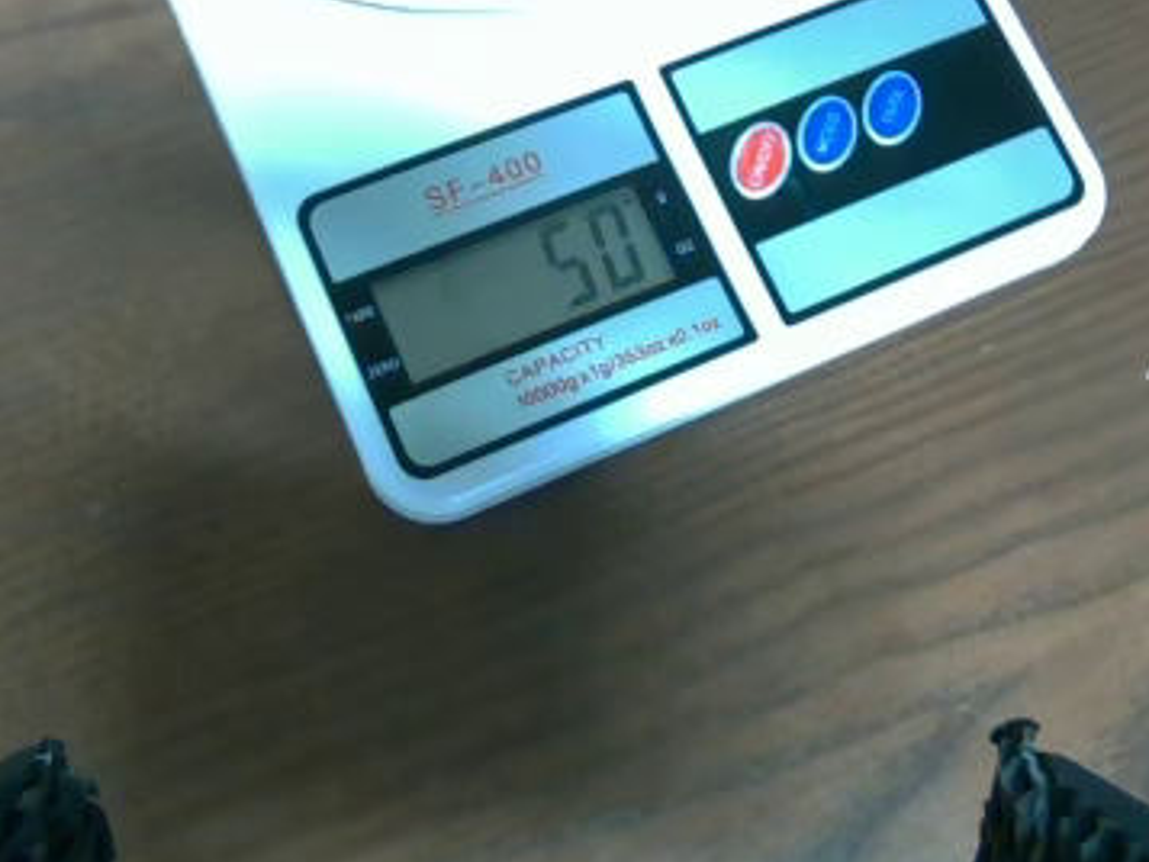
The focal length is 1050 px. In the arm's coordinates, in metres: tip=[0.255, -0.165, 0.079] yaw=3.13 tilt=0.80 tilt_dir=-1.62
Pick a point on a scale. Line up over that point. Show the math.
Scale: at (654, 136)
Spot straight below the gripper: (515, 814)
Offset right in the image ≈ 0.024 m
Offset up in the image ≈ 0.120 m
Image right, in the arm's axes = (cos(yaw), sin(yaw)) = (cos(3.13), sin(3.13)) = (-1.000, 0.012)
Image up, in the arm's axes = (-sin(yaw), cos(yaw)) = (-0.012, -1.000)
Move = offset right × image right + offset up × image up = 0.024 × (-1.000, 0.012) + 0.120 × (-0.012, -1.000) = (-0.025, -0.120) m
New position = tip + move = (0.255, -0.165) + (-0.025, -0.120) = (0.230, -0.285) m
Distance to move = √((-0.025)² + (-0.120)²) = 0.123 m
Lined up before the move (within 0.02 m)? 0.123 ≥ 0.02, so no
